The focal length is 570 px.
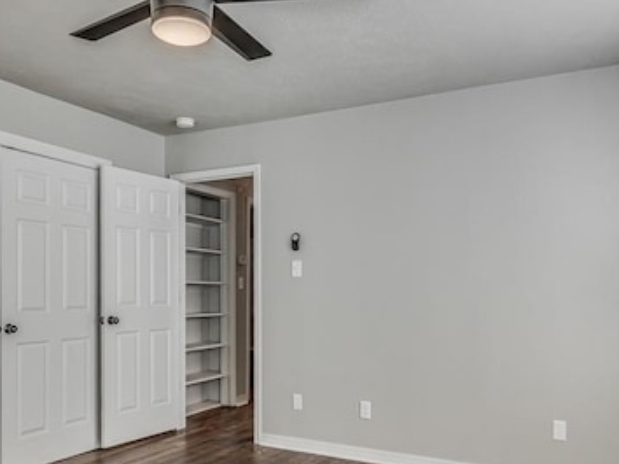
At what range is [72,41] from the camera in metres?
3.16

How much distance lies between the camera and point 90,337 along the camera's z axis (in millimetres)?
4191

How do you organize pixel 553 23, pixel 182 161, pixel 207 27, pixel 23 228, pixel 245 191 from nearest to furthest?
pixel 207 27, pixel 553 23, pixel 23 228, pixel 182 161, pixel 245 191

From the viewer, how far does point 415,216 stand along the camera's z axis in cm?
404

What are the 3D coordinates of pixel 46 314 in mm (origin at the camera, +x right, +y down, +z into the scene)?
(-1839, 578, 3881)

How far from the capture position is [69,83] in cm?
380

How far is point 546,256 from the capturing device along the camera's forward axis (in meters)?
3.62

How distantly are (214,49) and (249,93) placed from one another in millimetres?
731

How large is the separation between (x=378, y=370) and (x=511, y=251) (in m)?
1.22

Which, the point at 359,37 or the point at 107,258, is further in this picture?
the point at 107,258

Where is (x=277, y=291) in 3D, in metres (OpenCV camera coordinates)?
(-0.26, 0.48, 4.50)

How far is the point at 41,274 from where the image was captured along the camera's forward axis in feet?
12.7

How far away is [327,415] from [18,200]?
8.69ft

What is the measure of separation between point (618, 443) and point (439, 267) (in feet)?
4.92

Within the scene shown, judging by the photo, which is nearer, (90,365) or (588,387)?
(588,387)

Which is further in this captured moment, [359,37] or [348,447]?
[348,447]

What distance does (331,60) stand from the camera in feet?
11.4

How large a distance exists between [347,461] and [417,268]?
4.83ft

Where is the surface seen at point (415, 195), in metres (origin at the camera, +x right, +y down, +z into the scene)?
(0.73, -0.24, 4.05)

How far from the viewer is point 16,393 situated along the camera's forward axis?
11.9 feet

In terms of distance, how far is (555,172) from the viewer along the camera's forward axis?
12.0ft

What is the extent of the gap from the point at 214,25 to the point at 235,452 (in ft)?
10.1

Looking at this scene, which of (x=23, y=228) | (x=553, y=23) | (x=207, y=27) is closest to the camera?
(x=207, y=27)
